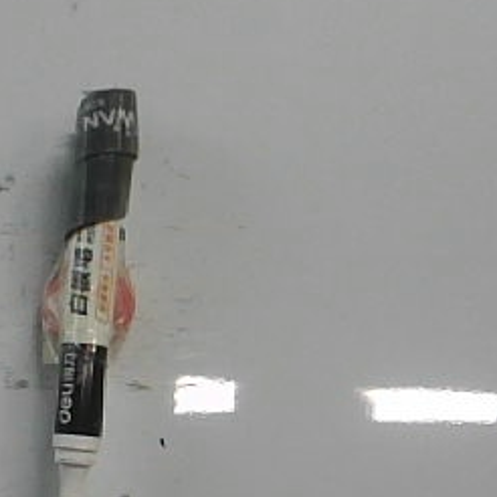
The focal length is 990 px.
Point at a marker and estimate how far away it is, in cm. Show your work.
Position in the image: (106, 114)
Edge pixels: (61, 298), (114, 303)
Span in pixels = √((114 - 61)² + (303 - 298)²) = 53 px
True span ≈ 1.6 cm
Depth = focal length × true span / span in pixels = 990 × 1.6 / 53 = 29.9 cm
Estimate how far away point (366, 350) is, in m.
0.328
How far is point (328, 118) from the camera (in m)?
0.335
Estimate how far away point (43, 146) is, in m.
0.334
